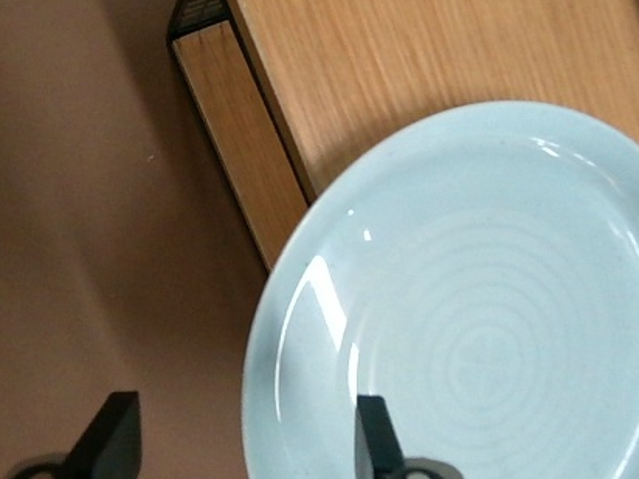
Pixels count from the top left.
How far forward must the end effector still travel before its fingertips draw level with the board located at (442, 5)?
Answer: 6.1 cm
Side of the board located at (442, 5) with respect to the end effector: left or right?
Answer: right
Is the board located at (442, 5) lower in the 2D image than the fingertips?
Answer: no
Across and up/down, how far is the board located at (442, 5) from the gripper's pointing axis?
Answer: right by 6.5 cm / up by 12.5 cm
